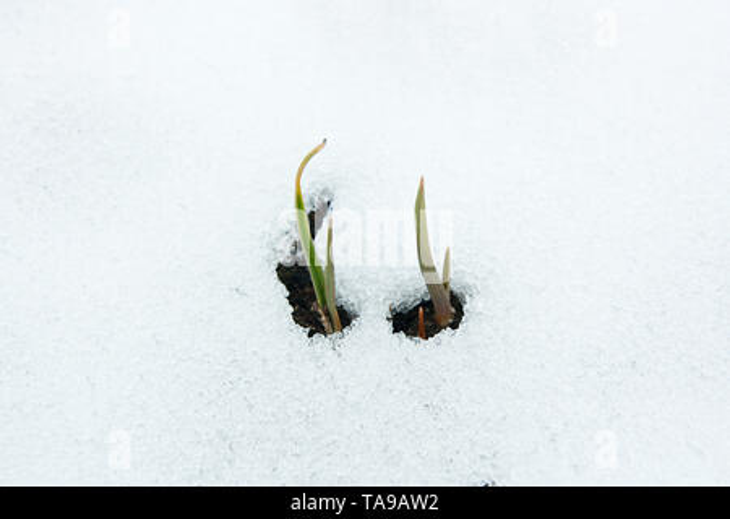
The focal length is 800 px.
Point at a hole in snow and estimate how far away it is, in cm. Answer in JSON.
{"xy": [304, 281], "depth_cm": 35.0}
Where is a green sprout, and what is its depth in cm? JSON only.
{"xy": [313, 260], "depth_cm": 30.0}
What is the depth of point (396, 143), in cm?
37.8
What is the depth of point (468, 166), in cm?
36.9
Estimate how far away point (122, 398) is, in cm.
33.3
